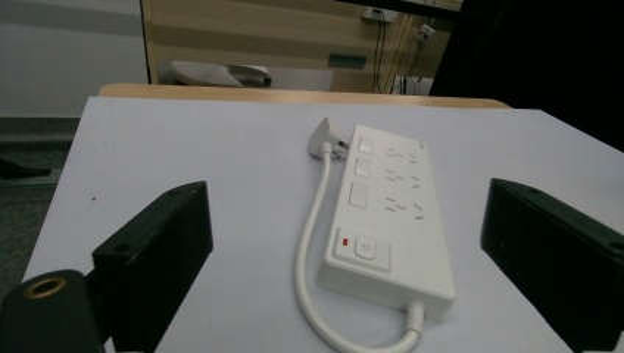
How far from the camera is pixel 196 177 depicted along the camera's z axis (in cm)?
27.8

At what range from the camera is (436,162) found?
1.274 feet

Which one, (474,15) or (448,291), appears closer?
(448,291)

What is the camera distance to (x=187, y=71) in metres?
1.806

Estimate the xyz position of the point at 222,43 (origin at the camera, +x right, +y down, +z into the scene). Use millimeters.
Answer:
(-386, -577, 1374)

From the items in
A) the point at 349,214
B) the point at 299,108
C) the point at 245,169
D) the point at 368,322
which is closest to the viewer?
the point at 368,322

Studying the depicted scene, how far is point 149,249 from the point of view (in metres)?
0.067

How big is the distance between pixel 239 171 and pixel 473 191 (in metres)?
0.251

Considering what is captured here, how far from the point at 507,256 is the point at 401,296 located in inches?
4.90

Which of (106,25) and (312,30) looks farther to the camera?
(312,30)

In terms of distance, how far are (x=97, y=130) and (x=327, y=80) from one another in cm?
192.5

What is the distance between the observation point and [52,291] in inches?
2.23

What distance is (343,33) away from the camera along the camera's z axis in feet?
4.974

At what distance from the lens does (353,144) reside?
330mm

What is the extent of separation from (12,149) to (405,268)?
5.121 feet

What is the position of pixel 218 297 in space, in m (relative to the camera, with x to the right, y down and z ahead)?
(-0.056, 0.073, 0.191)

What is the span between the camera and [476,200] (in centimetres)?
33.5

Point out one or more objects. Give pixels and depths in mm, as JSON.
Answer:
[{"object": "strip", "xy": [386, 221], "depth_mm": 241}]
